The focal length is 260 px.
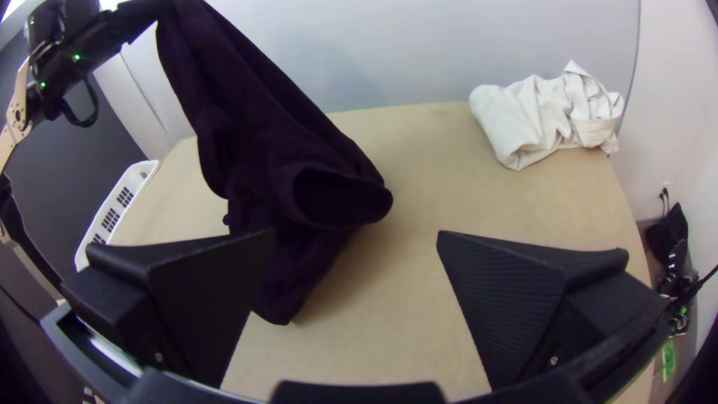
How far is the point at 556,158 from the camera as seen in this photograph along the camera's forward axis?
0.32m

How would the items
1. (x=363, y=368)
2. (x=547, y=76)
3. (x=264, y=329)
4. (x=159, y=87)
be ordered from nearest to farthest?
1. (x=363, y=368)
2. (x=264, y=329)
3. (x=547, y=76)
4. (x=159, y=87)

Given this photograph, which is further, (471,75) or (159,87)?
(159,87)

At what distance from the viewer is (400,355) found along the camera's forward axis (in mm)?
212

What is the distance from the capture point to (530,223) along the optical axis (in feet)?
0.89

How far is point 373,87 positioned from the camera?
2.132ft

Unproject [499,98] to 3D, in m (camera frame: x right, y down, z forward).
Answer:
(0.232, -0.121, 0.370)

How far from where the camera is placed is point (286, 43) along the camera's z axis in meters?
0.61

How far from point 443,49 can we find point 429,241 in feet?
1.47

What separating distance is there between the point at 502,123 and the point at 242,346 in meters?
0.48

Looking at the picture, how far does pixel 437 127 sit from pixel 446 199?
164mm

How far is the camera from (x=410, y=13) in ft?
1.59

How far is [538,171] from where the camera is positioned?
1.041ft

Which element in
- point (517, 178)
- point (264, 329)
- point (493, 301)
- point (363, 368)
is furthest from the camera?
point (517, 178)

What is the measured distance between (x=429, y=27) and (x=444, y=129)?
0.834 feet

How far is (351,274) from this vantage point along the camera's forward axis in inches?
11.70

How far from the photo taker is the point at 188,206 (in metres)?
0.49

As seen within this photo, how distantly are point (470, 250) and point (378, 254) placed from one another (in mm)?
241

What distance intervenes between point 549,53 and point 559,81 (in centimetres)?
19.4

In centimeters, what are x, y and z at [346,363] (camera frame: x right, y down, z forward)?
(-1.4, 20.4, 21.8)

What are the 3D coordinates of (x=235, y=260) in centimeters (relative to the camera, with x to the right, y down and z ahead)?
(-3.9, 2.8, 7.1)

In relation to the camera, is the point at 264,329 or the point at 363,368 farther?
the point at 264,329

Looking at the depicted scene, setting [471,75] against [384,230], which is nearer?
[384,230]
